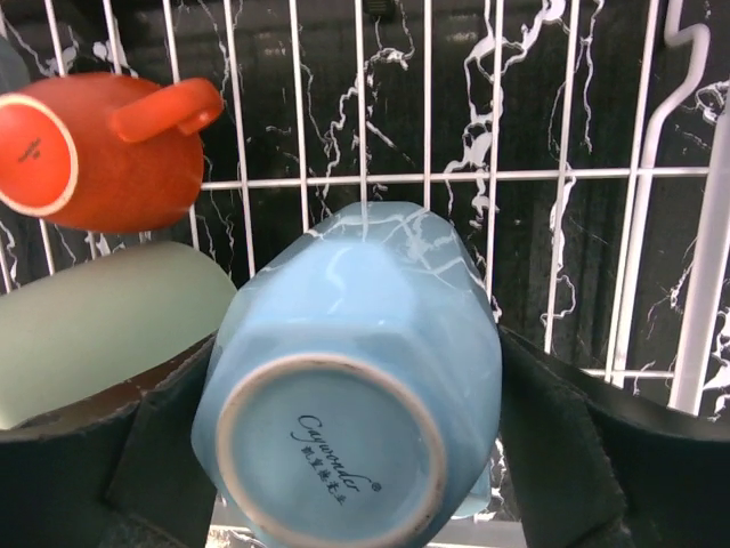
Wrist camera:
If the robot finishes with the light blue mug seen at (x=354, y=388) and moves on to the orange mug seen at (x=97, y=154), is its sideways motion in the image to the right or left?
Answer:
left
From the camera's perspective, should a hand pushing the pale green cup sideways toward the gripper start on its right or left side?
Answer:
left
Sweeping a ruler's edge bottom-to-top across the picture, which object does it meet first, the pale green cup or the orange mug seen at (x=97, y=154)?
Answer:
the pale green cup
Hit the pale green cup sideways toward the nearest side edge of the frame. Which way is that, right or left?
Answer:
left
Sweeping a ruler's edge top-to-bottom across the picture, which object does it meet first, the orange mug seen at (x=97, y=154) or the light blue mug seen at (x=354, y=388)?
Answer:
the orange mug
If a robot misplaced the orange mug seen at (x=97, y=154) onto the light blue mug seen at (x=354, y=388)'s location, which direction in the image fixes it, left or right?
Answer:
left
